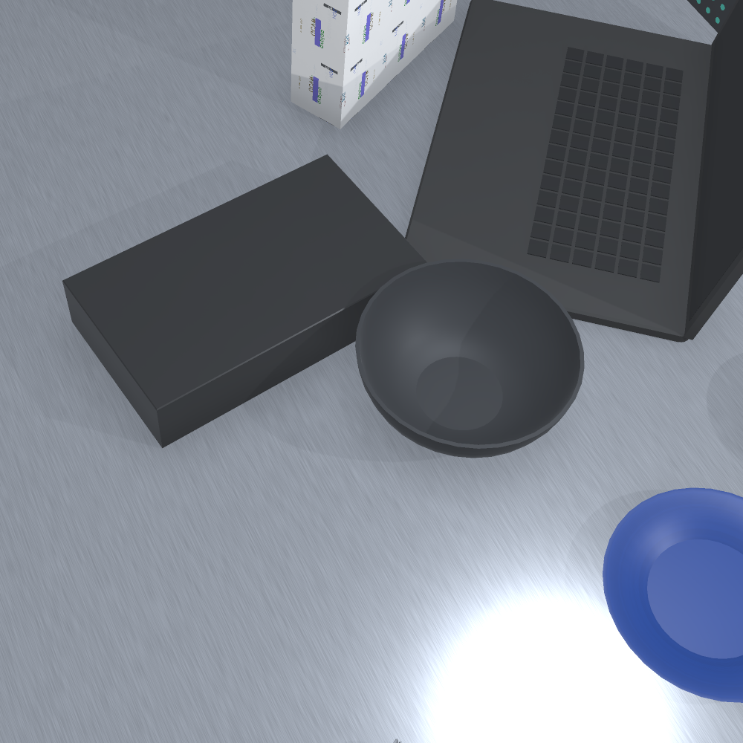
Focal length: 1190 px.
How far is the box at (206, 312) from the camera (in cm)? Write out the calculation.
Physical span ≈ 24.7 cm
Endpoints: (105, 368), (383, 214)
Span in pixels = sqrt((383 - 105)^2 + (368 - 214)^2) = 318 px
Distance = focal length * physical span / span in pixels = 1190 * 24.7 / 318 = 92.4 cm
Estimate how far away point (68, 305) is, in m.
0.908
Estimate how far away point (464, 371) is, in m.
0.924
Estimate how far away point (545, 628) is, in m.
0.816
